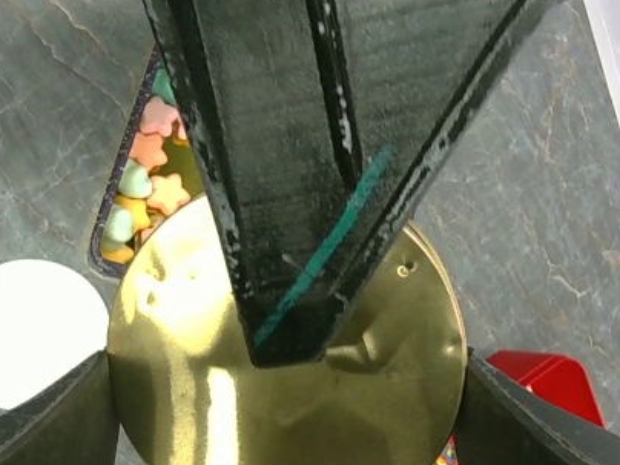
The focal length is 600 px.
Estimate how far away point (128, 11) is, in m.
0.348
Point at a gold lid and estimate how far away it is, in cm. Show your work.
Position in the image: (315, 433)
Opposite edges: (108, 348), (459, 400)
Size in the image = √((459 − 108)² + (400 − 348)²) = 355 px
Physical size ≈ 7.9 cm
Distance = focal length × physical size / size in the image = 600 × 7.9 / 355 = 13.4 cm
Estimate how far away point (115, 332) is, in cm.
13.7
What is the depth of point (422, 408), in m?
0.131
